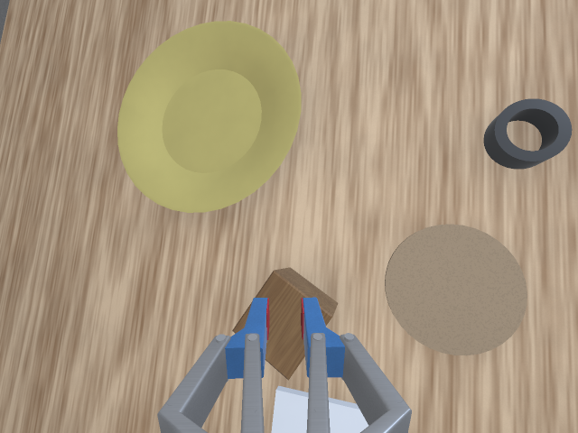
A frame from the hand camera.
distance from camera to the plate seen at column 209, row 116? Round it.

About 29 centimetres.

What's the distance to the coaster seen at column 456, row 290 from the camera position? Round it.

About 22 centimetres.

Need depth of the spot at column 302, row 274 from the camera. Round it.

About 25 centimetres.

